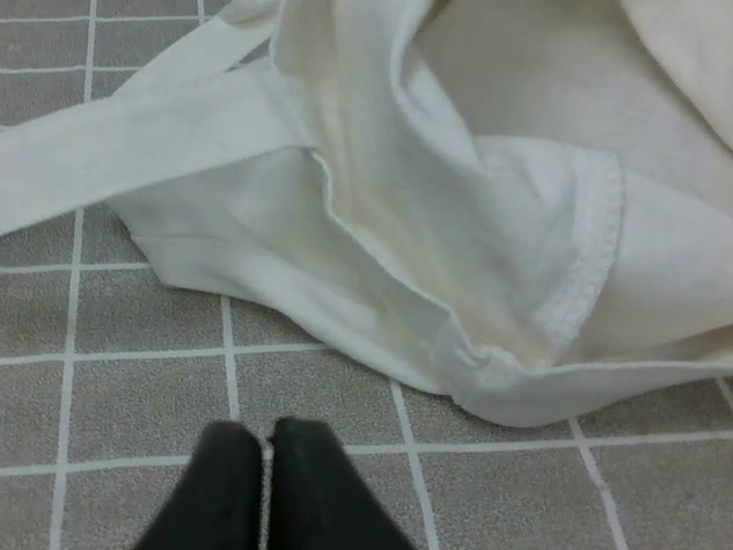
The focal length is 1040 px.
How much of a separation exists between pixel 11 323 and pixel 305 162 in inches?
4.05

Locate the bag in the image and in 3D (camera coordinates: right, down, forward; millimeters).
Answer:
[542, 155], at (42, -29, 256)

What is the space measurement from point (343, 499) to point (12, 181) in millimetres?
177

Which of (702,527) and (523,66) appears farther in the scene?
(523,66)

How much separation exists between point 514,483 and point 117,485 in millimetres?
104

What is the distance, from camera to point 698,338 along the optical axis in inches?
11.20

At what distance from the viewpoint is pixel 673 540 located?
0.917ft

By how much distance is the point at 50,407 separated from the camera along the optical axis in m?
0.282

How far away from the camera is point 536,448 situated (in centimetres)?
29.4

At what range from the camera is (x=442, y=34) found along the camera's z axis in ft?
1.357

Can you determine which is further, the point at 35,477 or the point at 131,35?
the point at 131,35

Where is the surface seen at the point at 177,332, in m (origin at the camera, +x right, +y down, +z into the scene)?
(-0.056, 0.017, 0.307)

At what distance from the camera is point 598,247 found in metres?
0.255

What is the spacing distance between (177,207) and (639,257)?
0.127 meters

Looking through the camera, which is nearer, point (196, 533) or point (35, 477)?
point (196, 533)

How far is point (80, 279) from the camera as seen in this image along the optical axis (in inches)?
12.52

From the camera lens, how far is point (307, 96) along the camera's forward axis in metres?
0.276

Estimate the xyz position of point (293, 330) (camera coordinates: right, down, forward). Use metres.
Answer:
(-0.022, 0.017, 0.314)
